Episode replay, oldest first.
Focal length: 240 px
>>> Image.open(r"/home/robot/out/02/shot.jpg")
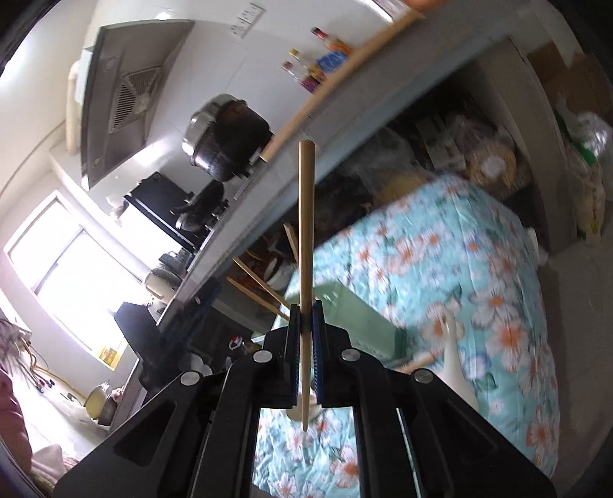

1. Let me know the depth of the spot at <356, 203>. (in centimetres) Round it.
79 centimetres
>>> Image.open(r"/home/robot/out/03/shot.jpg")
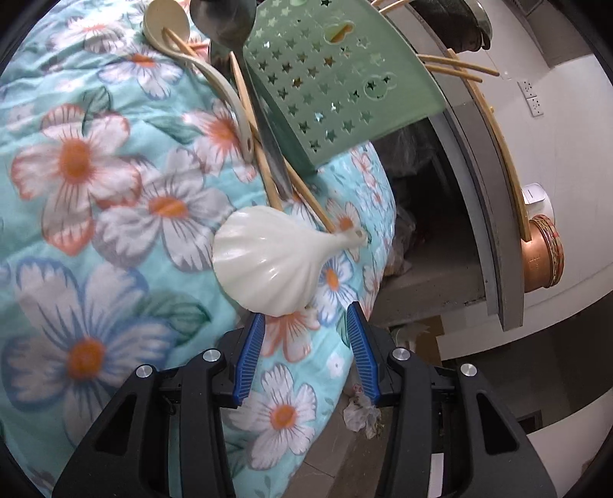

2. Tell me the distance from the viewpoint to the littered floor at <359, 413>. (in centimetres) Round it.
93 centimetres
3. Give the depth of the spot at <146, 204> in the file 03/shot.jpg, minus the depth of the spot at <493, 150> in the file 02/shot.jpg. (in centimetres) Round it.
-30 centimetres
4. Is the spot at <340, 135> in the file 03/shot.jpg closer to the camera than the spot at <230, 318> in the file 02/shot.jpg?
Yep
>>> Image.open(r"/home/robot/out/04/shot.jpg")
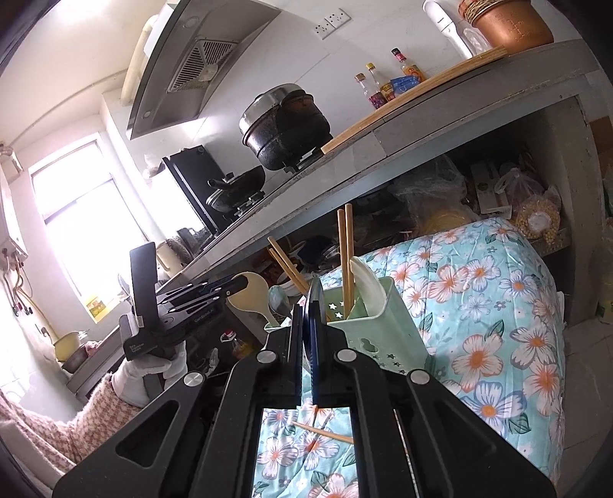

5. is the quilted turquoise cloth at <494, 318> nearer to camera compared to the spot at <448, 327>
Yep
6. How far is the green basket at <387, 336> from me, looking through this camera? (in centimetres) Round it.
19 centimetres
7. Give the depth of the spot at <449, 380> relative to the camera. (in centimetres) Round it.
20 centimetres
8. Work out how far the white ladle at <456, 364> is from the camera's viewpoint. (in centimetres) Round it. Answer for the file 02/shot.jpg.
20 centimetres
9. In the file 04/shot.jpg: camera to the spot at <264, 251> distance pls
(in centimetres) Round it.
129 centimetres
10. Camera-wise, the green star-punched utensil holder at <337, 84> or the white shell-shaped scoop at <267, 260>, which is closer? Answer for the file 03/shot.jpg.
The white shell-shaped scoop
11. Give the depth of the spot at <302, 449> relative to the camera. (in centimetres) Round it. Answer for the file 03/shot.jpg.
11 centimetres
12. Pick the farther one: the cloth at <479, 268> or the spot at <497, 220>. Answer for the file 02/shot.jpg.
The spot at <497, 220>
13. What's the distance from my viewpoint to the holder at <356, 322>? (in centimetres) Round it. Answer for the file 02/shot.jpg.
25 centimetres
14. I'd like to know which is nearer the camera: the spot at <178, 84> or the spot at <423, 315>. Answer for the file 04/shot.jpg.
The spot at <423, 315>
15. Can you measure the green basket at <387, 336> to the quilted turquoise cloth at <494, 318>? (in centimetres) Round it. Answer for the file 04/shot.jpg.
16 centimetres
